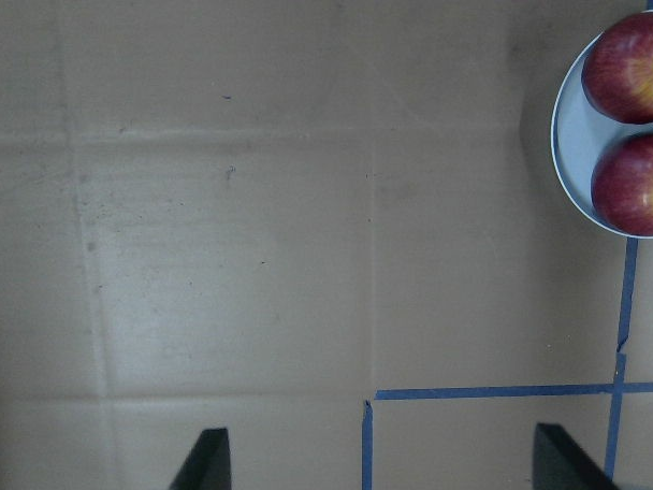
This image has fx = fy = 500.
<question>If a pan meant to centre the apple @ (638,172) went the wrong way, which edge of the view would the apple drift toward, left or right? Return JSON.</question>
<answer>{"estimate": "right"}</answer>
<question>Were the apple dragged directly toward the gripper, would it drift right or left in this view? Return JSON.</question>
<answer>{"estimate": "left"}</answer>
